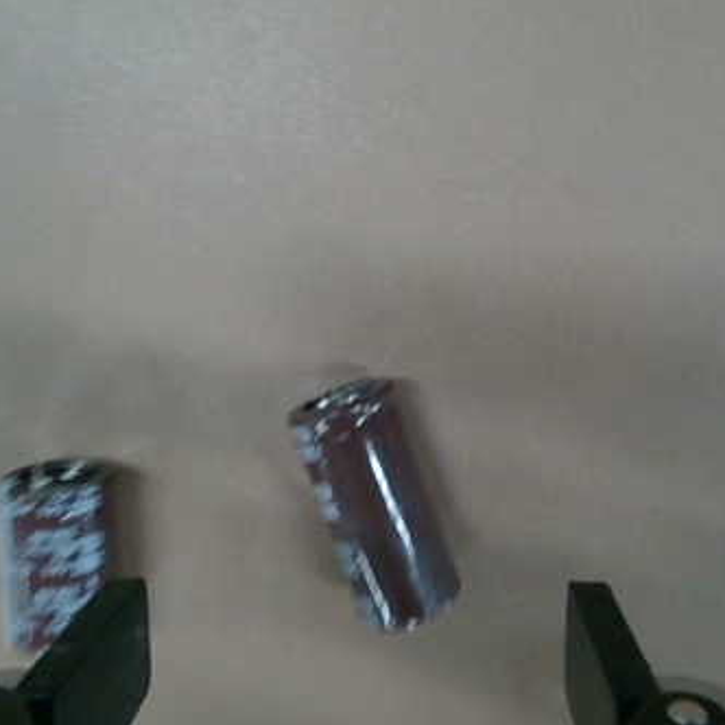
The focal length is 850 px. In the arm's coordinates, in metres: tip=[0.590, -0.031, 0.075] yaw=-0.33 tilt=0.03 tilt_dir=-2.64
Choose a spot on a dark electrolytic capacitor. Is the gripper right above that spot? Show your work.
Dark electrolytic capacitor: at (350, 431)
Spot straight below the gripper: (373, 532)
Gap right in the picture ≈ -0.006 m
Gap up in the picture ≈ 0.027 m
Picture right, in the arm's axes = (cos(yaw), sin(yaw)) = (cos(-0.33), sin(-0.33)) = (0.946, -0.324)
Picture up, in the arm's axes = (-sin(yaw), cos(yaw)) = (0.324, 0.946)
Move = gap right * picture right + gap up * picture up = -0.006 * (0.946, -0.324) + 0.027 * (0.324, 0.946) = (0.003, 0.027) m
New position = tip + move = (0.590, -0.031) + (0.003, 0.027) = (0.593, -0.004) m
Distance to move = sqrt(0.003^2 + 0.027^2) = 0.027 m
Lined up (within 0.02 m)? 0.027 >= 0.02, so no
